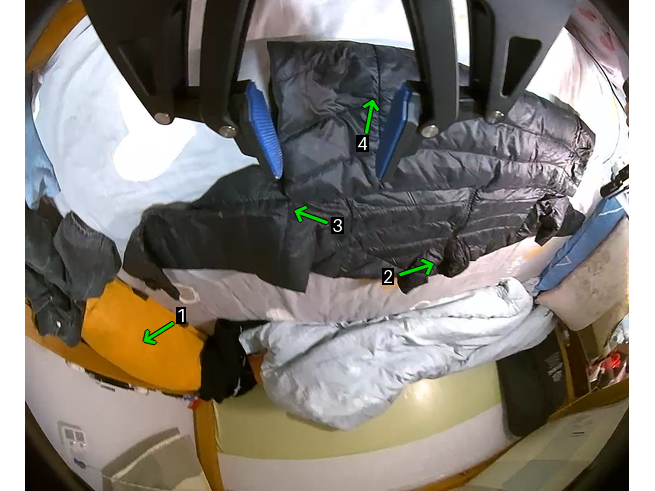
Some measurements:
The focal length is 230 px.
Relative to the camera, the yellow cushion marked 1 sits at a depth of 16 in.
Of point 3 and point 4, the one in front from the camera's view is point 4.
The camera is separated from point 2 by 16 in.
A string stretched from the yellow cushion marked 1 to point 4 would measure 26 in.
